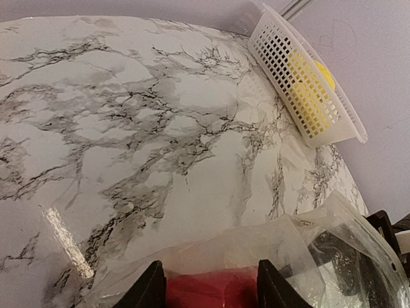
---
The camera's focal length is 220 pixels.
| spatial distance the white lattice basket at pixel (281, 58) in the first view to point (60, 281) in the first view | 450 mm |
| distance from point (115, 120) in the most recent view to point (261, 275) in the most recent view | 150 mm |
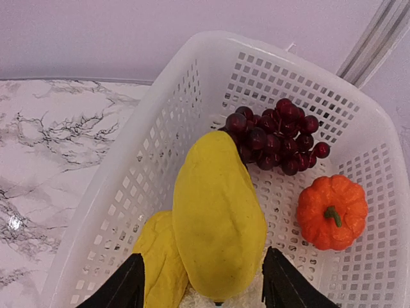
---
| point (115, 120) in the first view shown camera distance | 162 mm |
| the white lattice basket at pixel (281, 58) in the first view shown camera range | 375 mm |
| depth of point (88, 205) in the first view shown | 121 mm |
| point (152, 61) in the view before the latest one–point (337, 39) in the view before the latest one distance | 557 mm |
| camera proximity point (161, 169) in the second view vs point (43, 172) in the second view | point (161, 169) in the second view |
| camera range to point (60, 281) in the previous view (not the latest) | 89 mm |
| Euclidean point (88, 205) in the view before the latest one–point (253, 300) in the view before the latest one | 110 mm |
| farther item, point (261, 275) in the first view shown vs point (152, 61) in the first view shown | point (152, 61) in the first view shown |
